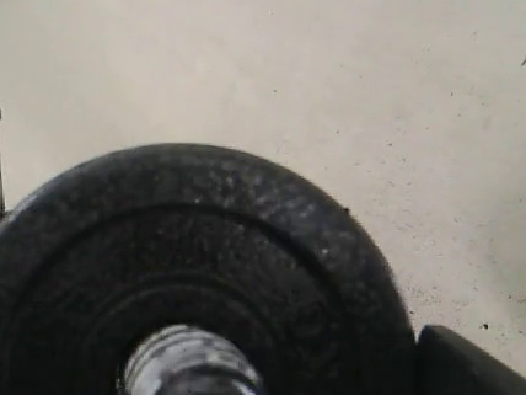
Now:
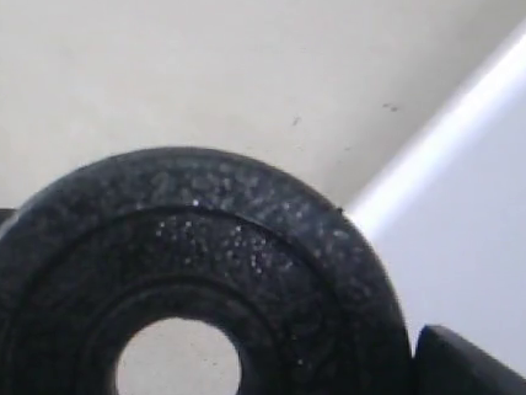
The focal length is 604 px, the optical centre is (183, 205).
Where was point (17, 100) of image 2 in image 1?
[133, 31]
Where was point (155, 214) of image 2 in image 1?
moved
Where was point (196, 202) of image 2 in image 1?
moved
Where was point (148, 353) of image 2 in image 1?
moved
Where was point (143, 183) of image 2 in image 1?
moved
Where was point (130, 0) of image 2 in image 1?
out of view
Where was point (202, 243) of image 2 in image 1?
moved
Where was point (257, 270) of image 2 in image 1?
moved
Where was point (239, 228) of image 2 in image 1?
moved
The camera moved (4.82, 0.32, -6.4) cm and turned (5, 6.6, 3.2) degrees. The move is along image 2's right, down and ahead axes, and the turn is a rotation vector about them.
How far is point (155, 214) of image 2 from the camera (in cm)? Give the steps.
Match in image 1: it moved, so can't triangulate
Estimated depth ≈ 9.4 cm
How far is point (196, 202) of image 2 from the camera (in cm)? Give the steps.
Match in image 1: it moved, so can't triangulate
Estimated depth ≈ 9.4 cm
